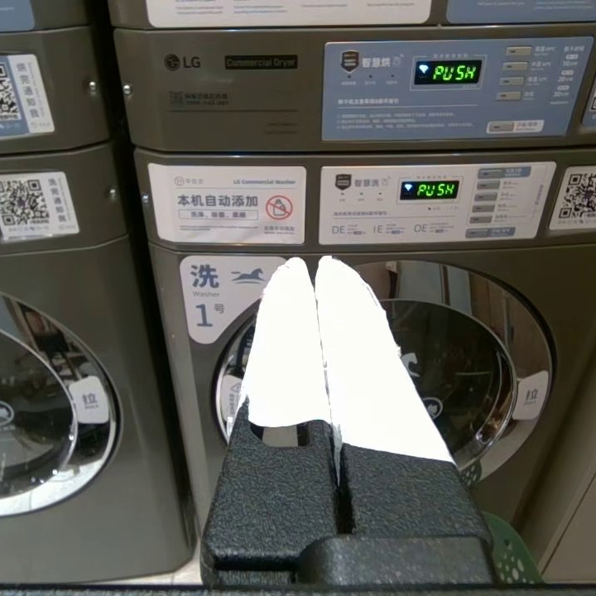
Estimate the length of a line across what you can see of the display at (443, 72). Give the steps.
Real span ≈ 6.7 cm
Edge pixels: (414, 73), (480, 72)
Apparent span = √((480 − 414)² + (73 − 72)²) = 66 px
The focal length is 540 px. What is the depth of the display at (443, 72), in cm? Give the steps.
Depth = focal length × real span ÷ apparent span = 540 × 6.7 ÷ 66 = 54.8 cm
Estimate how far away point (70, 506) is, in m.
0.996
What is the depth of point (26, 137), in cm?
61.0
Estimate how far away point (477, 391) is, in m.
0.836
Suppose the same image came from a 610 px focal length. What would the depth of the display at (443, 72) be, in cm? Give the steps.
Depth = focal length × real span ÷ apparent span = 610 × 6.7 ÷ 66 = 61.9 cm
